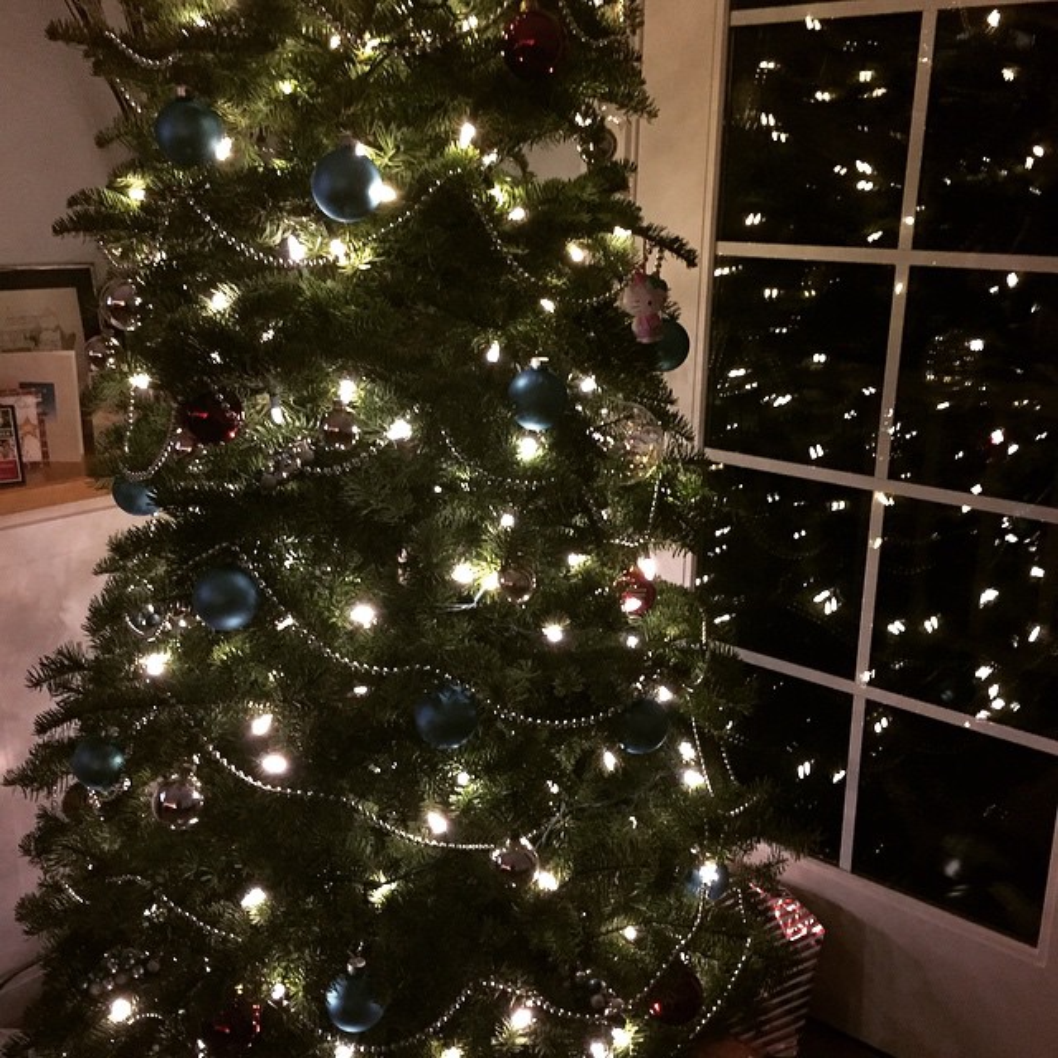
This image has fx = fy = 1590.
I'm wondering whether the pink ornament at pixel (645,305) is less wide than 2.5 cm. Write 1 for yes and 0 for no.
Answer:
0
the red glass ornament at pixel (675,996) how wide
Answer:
7 cm.
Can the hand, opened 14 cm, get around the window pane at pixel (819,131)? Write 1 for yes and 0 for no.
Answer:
0
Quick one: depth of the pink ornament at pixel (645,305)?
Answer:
170 cm.
